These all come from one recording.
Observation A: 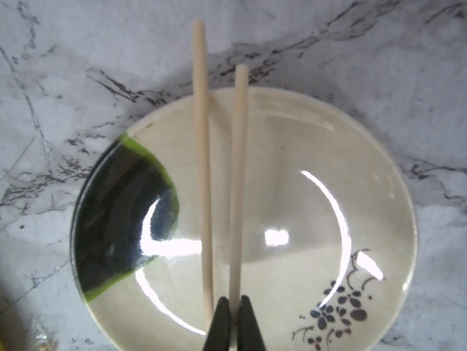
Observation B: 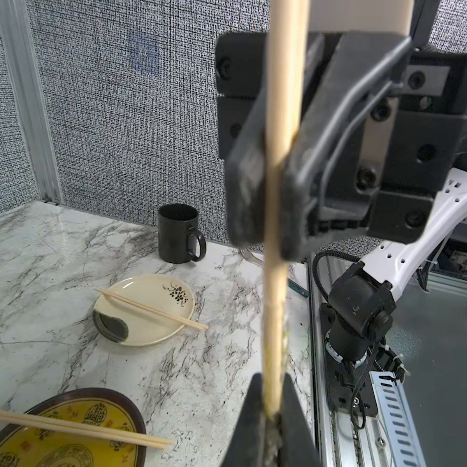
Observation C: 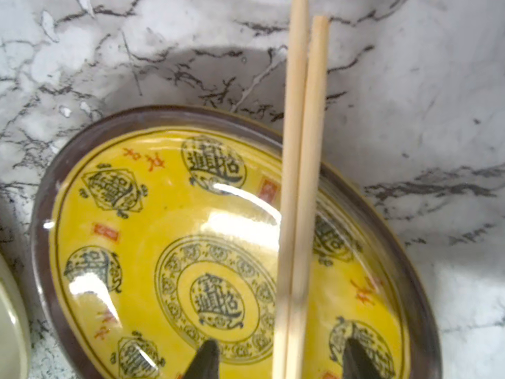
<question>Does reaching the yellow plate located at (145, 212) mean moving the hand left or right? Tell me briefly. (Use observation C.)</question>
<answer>Going by the photo, left.</answer>
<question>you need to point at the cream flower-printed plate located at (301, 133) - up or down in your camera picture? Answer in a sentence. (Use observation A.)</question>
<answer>The answer is up.</answer>
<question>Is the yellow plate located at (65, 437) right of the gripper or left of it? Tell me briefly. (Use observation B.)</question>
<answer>Left, that's it.</answer>
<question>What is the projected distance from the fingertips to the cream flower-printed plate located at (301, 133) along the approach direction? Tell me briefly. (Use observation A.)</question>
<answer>Around 24 mm forward.</answer>
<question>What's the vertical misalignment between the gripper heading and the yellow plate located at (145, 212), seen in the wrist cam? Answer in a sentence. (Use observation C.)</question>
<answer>Moving 14 mm up aligns it.</answer>
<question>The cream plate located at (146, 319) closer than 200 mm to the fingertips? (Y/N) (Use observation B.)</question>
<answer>N</answer>
